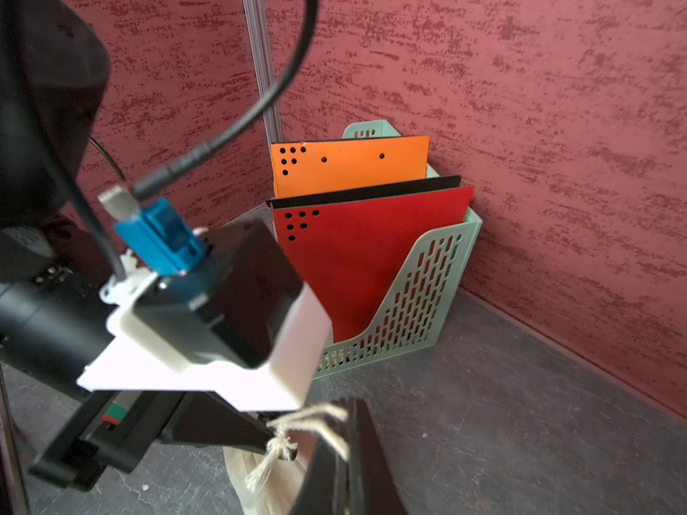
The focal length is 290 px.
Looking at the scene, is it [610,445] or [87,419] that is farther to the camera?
[610,445]

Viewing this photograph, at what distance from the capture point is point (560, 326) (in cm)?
54.5

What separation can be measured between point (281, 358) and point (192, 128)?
748mm

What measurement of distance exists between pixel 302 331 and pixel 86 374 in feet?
0.282

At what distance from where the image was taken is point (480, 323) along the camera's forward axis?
0.575 m

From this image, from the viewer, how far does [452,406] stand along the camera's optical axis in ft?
1.551

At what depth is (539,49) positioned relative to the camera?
36.6 centimetres

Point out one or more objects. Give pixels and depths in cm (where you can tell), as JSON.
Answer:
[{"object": "green slotted file holder", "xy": [427, 277], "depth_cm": 39.8}, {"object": "cord", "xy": [306, 414]}]

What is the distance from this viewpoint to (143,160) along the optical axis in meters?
0.626

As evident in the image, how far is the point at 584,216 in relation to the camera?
16.90 inches

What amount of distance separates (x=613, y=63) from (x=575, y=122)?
65 mm

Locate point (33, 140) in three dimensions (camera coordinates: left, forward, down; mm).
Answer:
(94, 87, -33)

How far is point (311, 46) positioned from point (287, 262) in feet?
2.204

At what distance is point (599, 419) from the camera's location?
458 mm

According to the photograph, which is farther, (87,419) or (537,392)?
(537,392)

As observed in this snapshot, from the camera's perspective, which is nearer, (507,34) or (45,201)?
(45,201)

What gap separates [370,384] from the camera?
0.497 m

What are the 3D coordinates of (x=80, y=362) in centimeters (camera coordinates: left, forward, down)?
(10.4, 11.5, 3.9)
